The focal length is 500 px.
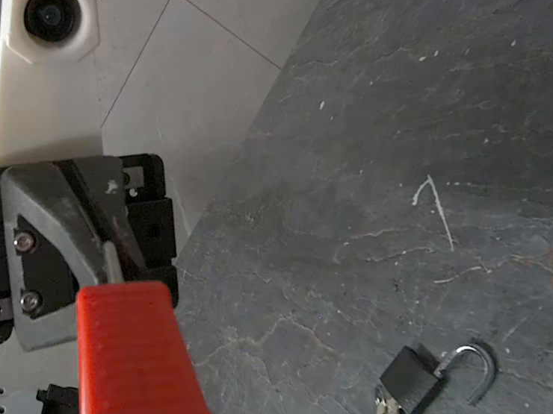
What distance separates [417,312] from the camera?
391 mm

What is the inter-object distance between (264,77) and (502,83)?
449mm

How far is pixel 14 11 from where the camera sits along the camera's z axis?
0.165 m

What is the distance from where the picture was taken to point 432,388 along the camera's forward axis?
1.141 feet

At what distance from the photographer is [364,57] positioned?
1.920ft

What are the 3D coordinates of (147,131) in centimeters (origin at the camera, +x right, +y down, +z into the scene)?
(-20.3, -10.9, 75.1)

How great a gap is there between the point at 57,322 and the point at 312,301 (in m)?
0.334

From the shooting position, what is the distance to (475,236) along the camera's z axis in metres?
0.383

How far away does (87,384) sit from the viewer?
7.9cm

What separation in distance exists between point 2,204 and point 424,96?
39.1 centimetres

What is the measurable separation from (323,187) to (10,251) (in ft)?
1.277

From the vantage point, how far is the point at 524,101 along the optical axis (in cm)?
40.2

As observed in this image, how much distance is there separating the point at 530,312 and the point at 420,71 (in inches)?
9.42

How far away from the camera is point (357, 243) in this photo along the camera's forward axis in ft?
1.523

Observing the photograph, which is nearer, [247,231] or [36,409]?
[36,409]

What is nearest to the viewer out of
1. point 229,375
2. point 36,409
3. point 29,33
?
point 29,33

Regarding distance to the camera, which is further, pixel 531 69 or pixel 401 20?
pixel 401 20

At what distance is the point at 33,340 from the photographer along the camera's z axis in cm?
16.5

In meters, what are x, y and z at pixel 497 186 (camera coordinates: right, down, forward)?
(0.141, -0.014, 0.388)

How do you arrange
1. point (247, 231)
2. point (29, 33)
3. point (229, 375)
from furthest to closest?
1. point (247, 231)
2. point (229, 375)
3. point (29, 33)

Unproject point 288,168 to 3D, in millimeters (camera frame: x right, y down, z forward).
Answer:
(6, -42, 602)

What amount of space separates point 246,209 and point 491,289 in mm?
330

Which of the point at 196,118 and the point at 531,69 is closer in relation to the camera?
the point at 531,69
